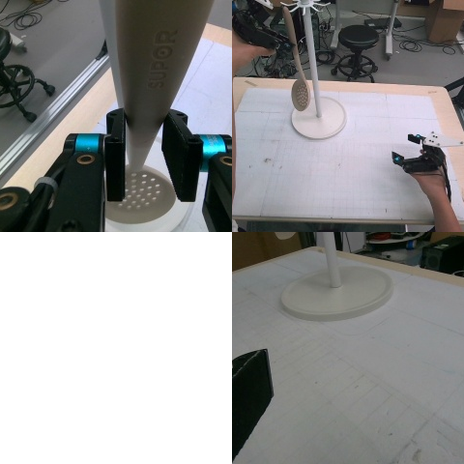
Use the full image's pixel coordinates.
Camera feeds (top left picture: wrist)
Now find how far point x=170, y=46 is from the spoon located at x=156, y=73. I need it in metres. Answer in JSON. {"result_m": 0.012}
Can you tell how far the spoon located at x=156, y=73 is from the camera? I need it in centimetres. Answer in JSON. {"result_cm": 7.1}
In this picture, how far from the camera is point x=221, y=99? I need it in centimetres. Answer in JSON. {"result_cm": 49.3}
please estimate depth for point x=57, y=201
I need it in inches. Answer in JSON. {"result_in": 2.1}
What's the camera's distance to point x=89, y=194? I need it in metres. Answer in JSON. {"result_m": 0.054}
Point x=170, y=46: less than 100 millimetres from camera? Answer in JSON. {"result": true}
